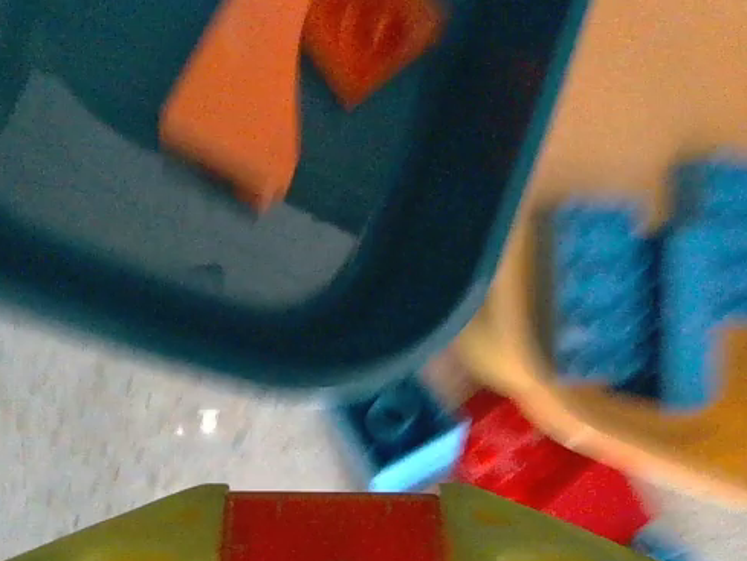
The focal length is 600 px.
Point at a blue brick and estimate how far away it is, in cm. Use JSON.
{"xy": [408, 441], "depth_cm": 18.2}
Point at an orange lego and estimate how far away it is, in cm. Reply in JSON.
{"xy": [378, 12], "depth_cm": 18.5}
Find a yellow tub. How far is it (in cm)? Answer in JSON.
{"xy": [694, 63], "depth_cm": 24.0}
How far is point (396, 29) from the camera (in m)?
0.186
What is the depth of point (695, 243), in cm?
20.4
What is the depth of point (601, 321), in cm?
20.7
